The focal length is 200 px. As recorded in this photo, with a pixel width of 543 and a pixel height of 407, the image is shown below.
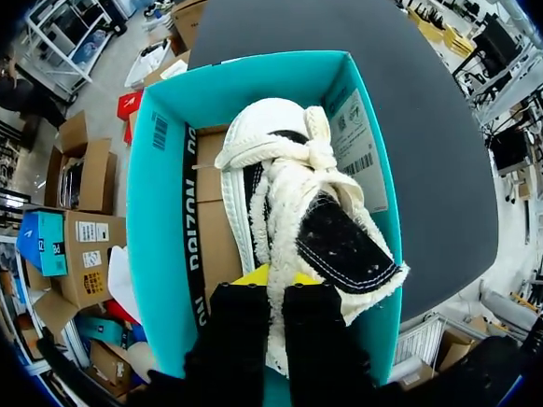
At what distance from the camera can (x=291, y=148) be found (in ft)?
0.38

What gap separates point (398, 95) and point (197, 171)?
395mm

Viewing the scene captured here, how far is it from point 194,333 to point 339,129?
29.2 centimetres

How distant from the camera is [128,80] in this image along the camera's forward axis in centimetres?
93.5

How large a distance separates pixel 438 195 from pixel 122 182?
1632mm

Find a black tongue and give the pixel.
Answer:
(342, 247)

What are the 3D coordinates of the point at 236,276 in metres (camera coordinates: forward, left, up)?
(0.262, 0.050, -0.104)

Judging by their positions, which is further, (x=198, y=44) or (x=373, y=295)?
(x=198, y=44)

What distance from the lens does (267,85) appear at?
0.19 metres

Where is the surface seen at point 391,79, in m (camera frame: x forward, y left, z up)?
(0.288, -0.244, 0.250)

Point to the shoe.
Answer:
(285, 180)

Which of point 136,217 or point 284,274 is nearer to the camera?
point 284,274

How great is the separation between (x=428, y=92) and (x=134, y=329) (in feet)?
5.06

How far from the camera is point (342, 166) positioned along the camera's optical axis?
191 mm

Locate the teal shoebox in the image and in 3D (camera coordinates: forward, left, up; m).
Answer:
(159, 236), at (0.173, 0.113, -0.034)

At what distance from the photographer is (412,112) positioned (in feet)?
0.91

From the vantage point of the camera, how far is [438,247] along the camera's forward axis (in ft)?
0.81

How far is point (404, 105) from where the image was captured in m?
0.28

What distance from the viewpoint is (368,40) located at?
303mm

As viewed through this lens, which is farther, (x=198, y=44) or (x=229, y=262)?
(x=198, y=44)
